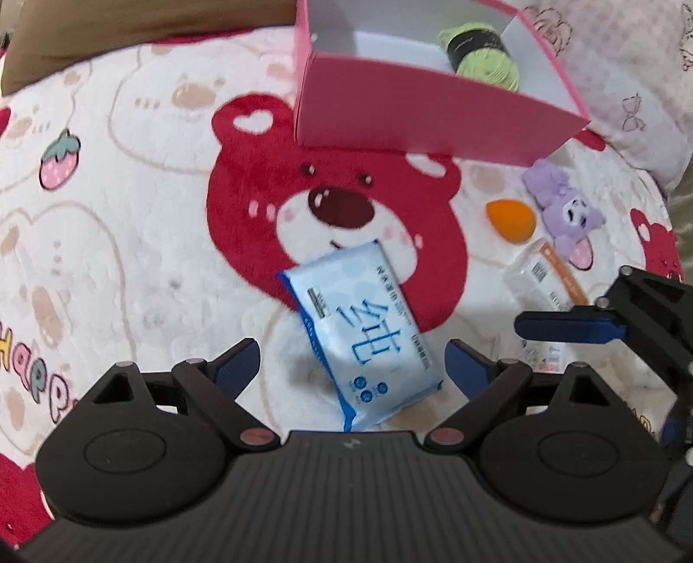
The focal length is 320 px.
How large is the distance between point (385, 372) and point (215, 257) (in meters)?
0.147

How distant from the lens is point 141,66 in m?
0.267

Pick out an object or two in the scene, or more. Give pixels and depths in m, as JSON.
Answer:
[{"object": "pink box", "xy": [415, 117], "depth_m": 0.242}, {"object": "orange makeup sponge", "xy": [509, 218], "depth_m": 0.275}, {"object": "blanket", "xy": [130, 260], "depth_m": 0.211}, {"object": "blue tissue pack", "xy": [361, 334], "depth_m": 0.207}, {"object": "purple plush toy", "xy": [562, 212], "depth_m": 0.287}]

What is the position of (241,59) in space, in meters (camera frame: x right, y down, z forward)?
(-0.120, -0.229, 0.289)

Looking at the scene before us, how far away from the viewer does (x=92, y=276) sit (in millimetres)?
198

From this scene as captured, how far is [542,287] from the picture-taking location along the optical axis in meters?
0.250

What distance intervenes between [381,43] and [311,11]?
98 mm

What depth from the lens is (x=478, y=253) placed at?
280 mm

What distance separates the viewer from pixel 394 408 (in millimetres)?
201

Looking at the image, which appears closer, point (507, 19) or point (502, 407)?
point (502, 407)

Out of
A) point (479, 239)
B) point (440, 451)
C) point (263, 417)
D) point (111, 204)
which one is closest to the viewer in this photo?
point (440, 451)

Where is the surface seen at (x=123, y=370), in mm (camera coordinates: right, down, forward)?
(-67, 30, 75)

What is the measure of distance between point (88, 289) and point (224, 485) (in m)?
0.238

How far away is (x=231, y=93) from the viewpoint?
0.278 meters

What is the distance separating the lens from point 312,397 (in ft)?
0.682

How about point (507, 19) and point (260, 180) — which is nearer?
point (260, 180)

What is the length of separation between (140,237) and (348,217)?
17.2 cm

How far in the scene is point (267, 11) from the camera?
28.8 centimetres
